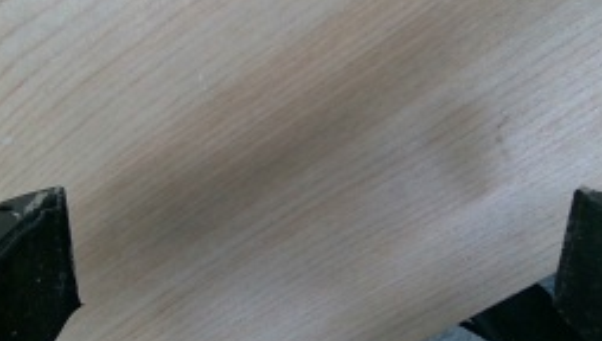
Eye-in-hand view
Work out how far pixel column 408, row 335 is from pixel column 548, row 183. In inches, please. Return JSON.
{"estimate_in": 2.0}
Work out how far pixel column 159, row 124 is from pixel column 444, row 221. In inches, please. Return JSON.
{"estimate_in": 2.7}
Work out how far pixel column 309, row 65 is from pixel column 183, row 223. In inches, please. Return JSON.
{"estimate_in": 1.9}
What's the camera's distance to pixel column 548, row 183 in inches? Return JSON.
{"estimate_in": 4.7}
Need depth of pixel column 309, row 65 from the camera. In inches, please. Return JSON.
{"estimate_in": 4.3}
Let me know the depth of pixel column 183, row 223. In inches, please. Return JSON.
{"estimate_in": 4.8}
